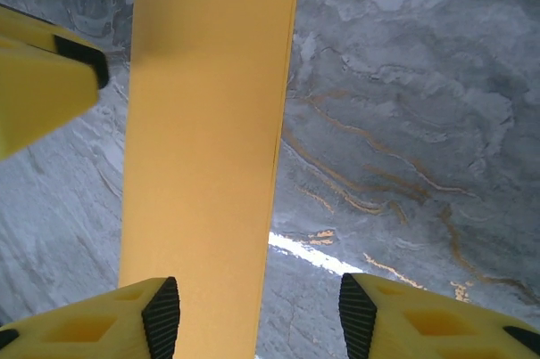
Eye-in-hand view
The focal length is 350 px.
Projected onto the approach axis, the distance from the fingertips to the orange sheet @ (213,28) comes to 3.6 in.
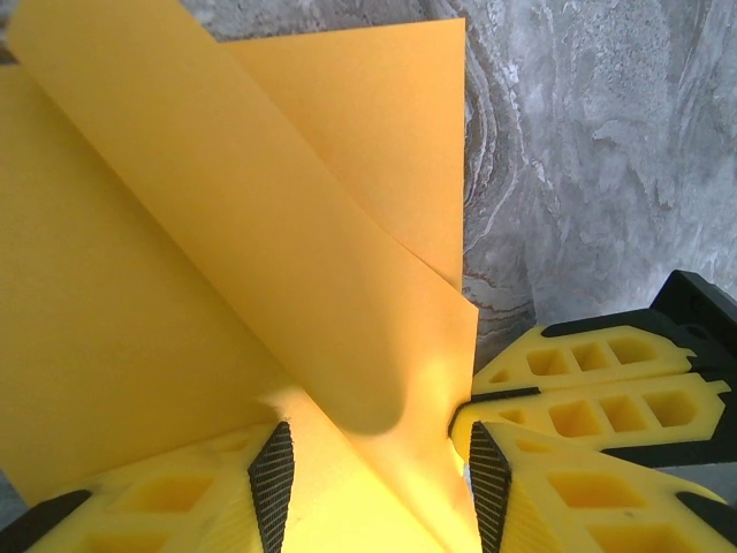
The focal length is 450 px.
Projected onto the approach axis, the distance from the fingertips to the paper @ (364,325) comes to 0.3 in.
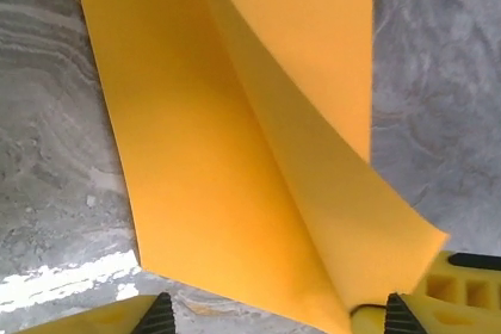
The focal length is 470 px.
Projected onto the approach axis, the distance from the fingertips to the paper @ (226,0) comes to 2.4 in.
